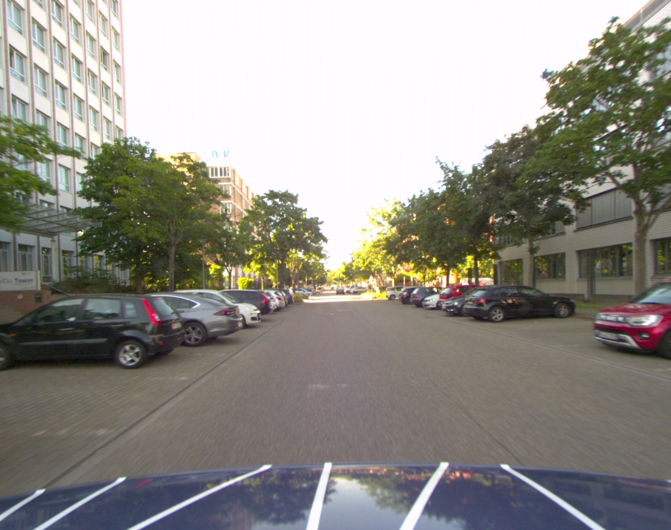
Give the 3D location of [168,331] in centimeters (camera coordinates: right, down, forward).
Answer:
(-345, 137, 695)

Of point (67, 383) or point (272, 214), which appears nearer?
point (67, 383)

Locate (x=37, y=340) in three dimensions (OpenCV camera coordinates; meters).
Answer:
(-5.60, 1.42, 6.24)

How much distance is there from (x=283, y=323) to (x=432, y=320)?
23.1ft

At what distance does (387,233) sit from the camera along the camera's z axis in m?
42.6

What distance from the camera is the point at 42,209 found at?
16.8 metres

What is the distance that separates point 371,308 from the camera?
24.1 m

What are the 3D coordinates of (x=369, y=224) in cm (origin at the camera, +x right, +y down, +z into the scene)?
(436, -514, 4499)

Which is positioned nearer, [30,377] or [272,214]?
[30,377]

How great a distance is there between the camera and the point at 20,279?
17.0 meters

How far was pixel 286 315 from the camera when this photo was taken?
820 inches

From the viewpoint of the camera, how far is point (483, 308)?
13.4 meters

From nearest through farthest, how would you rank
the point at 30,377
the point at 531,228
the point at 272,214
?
the point at 30,377 → the point at 531,228 → the point at 272,214

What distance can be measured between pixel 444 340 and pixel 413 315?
346 inches

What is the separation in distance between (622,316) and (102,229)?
2668cm

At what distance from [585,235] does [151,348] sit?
27.6m

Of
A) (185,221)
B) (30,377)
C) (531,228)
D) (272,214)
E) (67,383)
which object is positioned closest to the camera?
(67,383)

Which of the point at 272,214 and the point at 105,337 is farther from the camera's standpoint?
the point at 272,214

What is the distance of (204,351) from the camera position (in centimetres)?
908

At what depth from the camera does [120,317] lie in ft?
21.6

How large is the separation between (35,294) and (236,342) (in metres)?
13.5

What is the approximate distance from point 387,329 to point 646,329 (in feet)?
24.5

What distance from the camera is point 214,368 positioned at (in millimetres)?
7175
